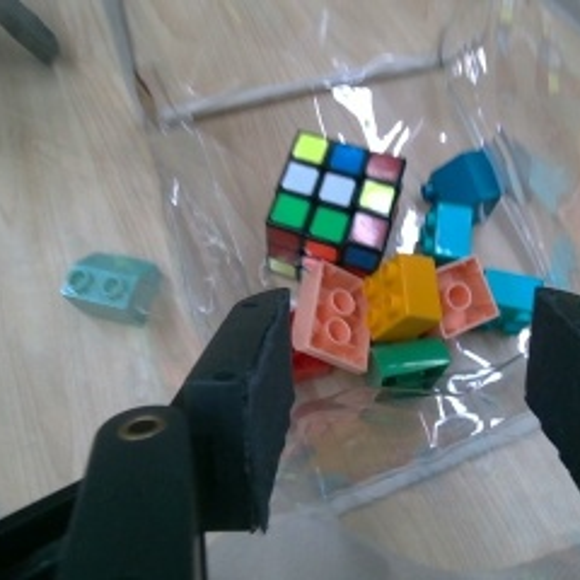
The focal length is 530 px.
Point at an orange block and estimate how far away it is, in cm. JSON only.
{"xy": [329, 322], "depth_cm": 23.8}
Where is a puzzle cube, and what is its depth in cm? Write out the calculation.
Position in the image: (337, 192)
Edges: (319, 260), (350, 145)
Size in the image = √((350 - 319)² + (260 - 145)²) = 119 px
Actual size ≈ 5.8 cm
Depth = focal length × actual size / size in the image = 530 × 5.8 / 119 = 25.8 cm
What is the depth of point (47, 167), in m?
0.296
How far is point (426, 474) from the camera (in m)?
0.256
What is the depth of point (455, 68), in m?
0.360
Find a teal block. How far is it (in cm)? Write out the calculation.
Position in the image: (112, 283)
Edges: (102, 317), (117, 256)
Size in the image = √((117 - 102)² + (317 - 256)²) = 63 px
Actual size ≈ 3.1 cm
Depth = focal length × actual size / size in the image = 530 × 3.1 / 63 = 26.1 cm
